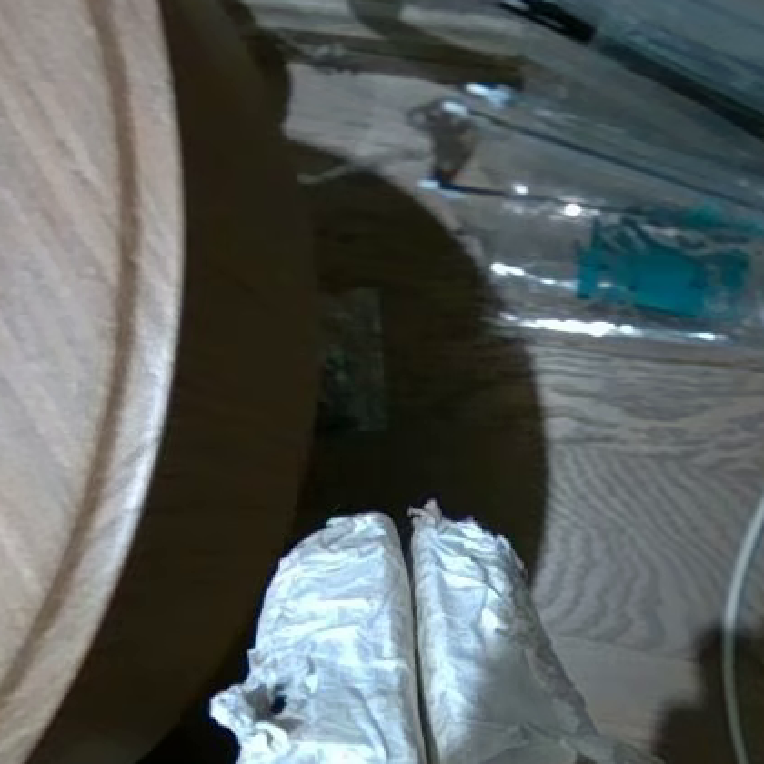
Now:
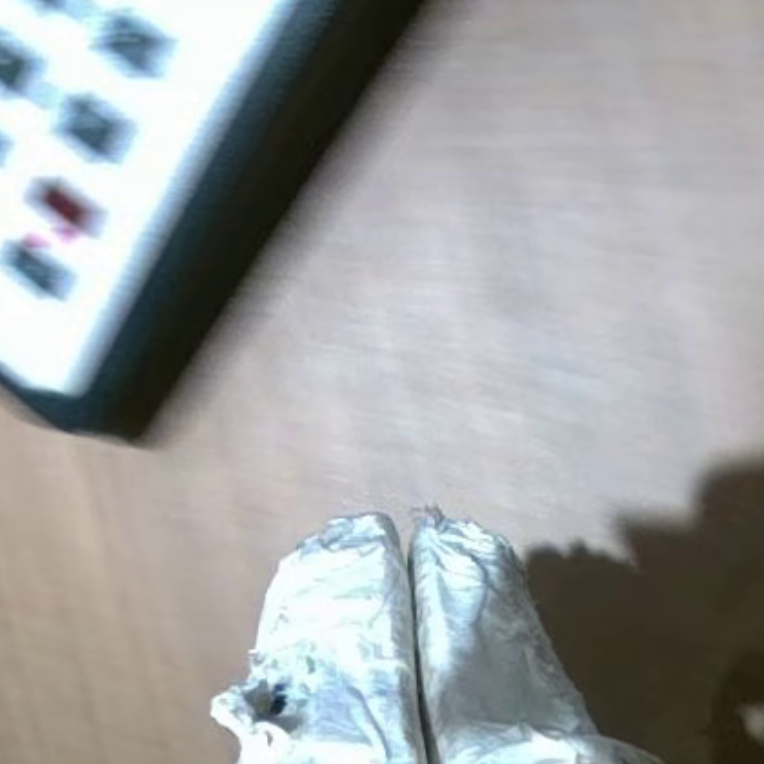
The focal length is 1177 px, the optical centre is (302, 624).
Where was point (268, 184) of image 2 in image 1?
out of view
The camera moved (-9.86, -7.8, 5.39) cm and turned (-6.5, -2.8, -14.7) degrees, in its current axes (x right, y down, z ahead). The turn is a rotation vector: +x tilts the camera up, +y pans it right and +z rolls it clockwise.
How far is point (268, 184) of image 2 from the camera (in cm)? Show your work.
Same point in image 1: out of view, so can't triangulate
Depth: about 19.8 cm
